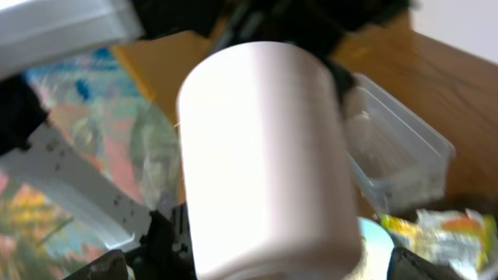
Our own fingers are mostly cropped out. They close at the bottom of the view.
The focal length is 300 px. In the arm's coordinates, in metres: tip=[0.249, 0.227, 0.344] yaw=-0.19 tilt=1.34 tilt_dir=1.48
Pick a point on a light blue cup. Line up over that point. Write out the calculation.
Light blue cup: at (375, 234)
Going straight down, the gripper lands at: (258, 274)
Offset right in the image ≈ 0.053 m
Offset up in the image ≈ 0.220 m
Image right, in the arm's axes = (cos(yaw), sin(yaw)) = (cos(-0.19), sin(-0.19)) = (0.982, -0.189)
Image up, in the arm's axes = (-sin(yaw), cos(yaw)) = (0.189, 0.982)
Move = offset right × image right + offset up × image up = 0.053 × (0.982, -0.189) + 0.220 × (0.189, 0.982) = (0.094, 0.206) m
Goal = tip + move = (0.249, 0.227) + (0.094, 0.206) = (0.343, 0.433) m
Length of the move = √(0.094² + 0.206²) = 0.226 m
Lined up to begin with (within 0.02 m)? 0.226 ≥ 0.02, so no
